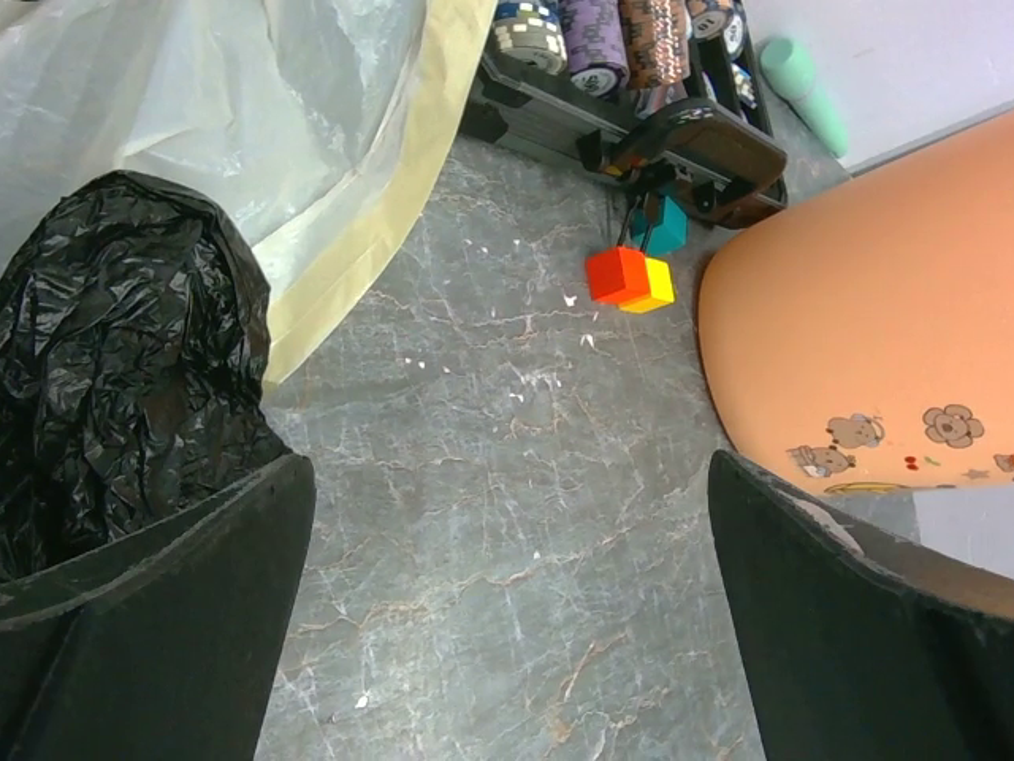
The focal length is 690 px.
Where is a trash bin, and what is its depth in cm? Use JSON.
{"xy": [941, 321], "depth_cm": 36.1}
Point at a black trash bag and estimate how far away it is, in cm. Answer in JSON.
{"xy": [41, 435], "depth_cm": 15.7}
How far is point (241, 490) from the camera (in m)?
0.116
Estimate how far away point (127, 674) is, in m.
0.077
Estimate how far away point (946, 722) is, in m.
0.066
